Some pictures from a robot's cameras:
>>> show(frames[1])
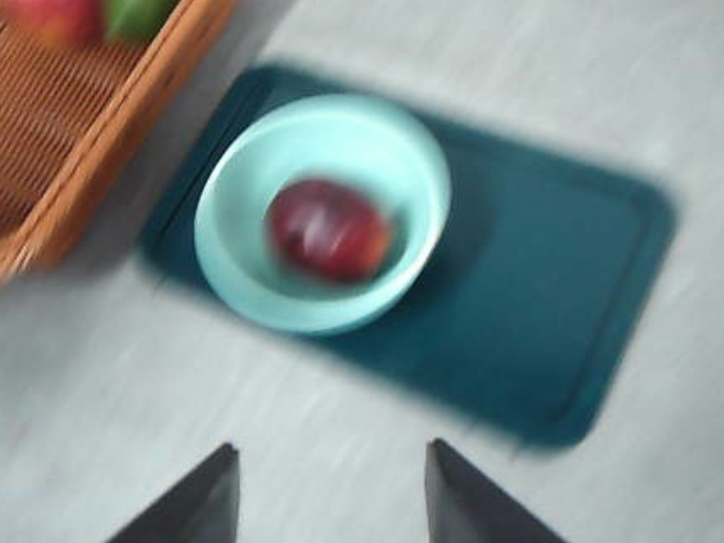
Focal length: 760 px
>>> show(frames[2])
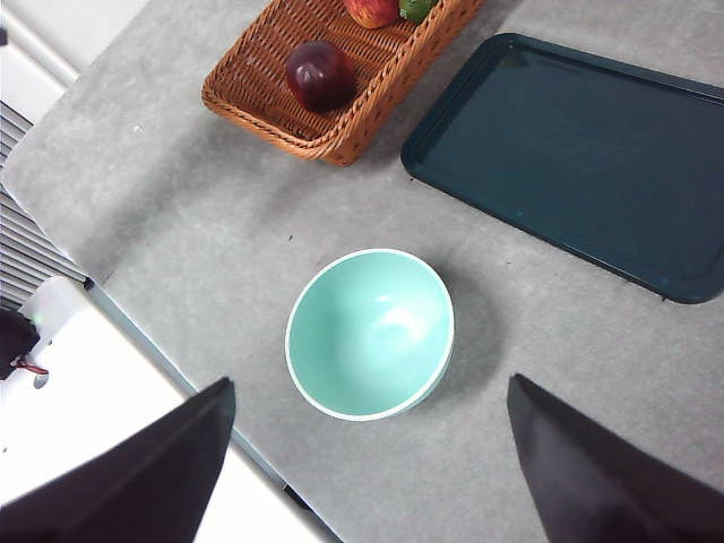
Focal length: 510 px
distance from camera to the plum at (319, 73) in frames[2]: 46 cm
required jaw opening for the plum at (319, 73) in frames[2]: 6 cm
